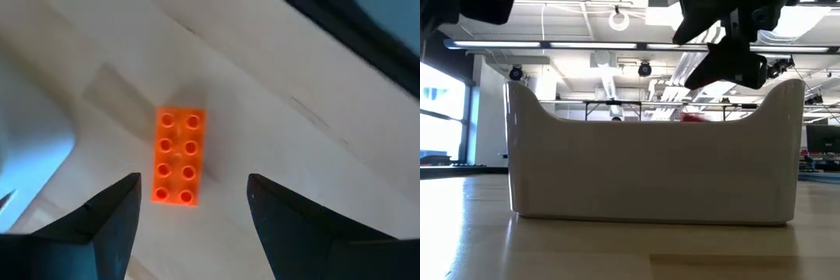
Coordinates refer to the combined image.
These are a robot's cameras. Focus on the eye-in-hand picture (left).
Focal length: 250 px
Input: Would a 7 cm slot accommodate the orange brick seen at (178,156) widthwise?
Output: Yes
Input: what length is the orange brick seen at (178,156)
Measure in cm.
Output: Around 6.4 cm, longest side.
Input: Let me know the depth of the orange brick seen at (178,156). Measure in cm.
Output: Around 16.3 cm.
